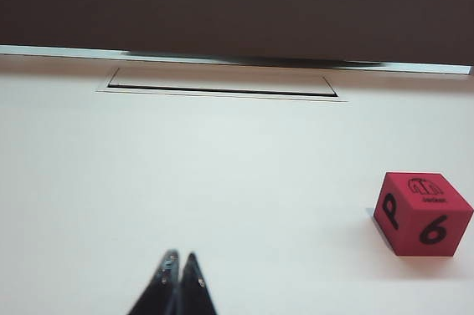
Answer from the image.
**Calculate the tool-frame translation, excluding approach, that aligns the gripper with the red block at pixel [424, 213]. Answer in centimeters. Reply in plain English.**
It's 17.0cm right and 13.5cm down.

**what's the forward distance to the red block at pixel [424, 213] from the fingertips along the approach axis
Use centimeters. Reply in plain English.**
16.4cm forward.

